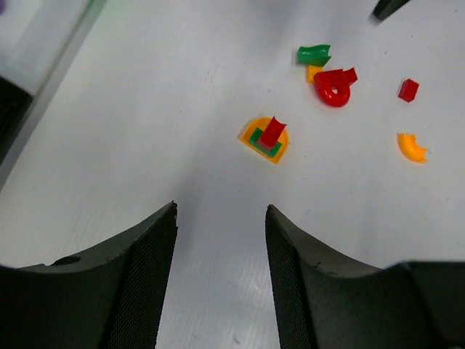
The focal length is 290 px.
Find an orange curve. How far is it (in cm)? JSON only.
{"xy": [412, 147], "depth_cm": 33.0}
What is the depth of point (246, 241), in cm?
28.6
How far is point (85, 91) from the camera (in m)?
0.29
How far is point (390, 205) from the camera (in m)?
0.32
